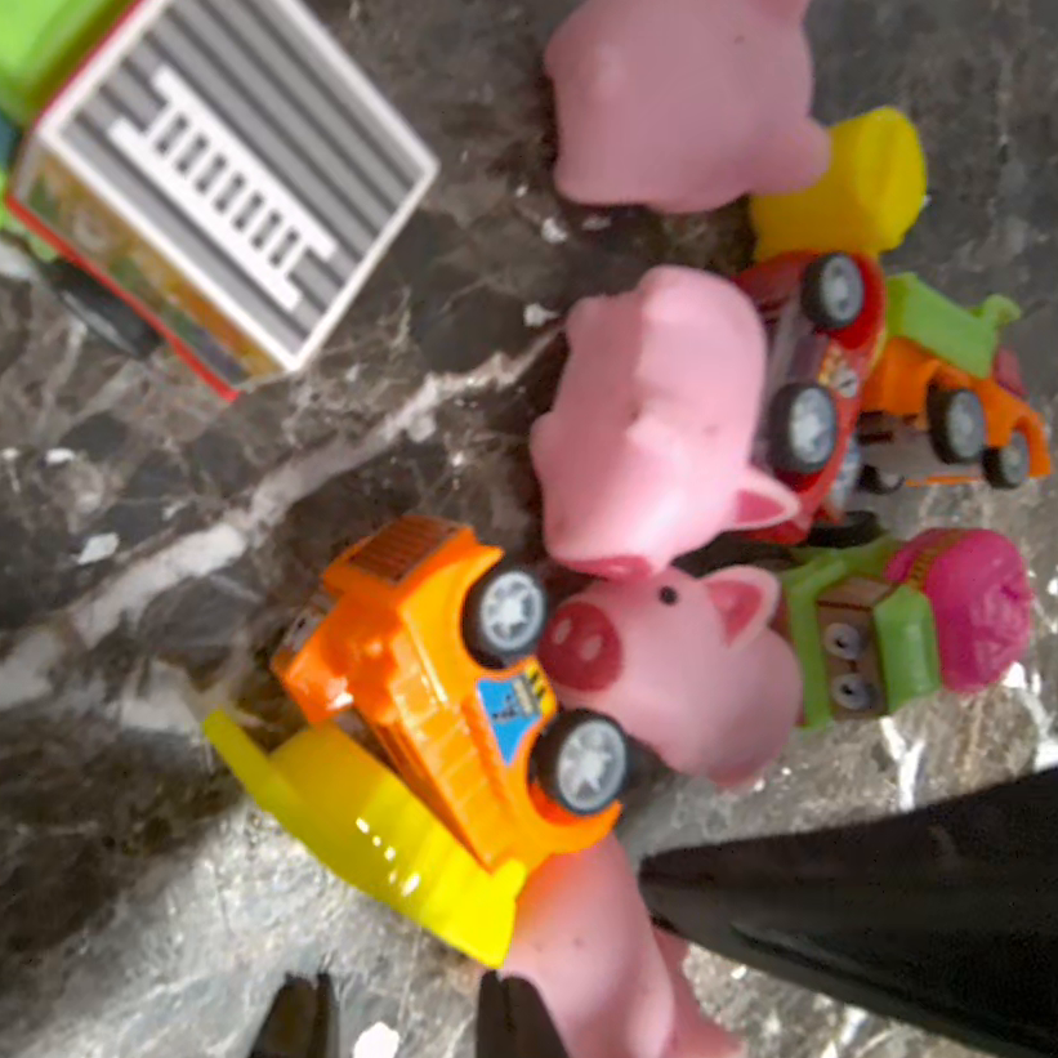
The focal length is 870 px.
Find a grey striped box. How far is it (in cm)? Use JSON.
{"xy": [221, 124], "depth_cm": 7.7}
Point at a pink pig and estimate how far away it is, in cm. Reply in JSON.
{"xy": [677, 66], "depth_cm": 12.1}
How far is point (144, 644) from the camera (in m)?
0.114
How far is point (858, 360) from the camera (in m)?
0.139
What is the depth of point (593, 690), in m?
0.124
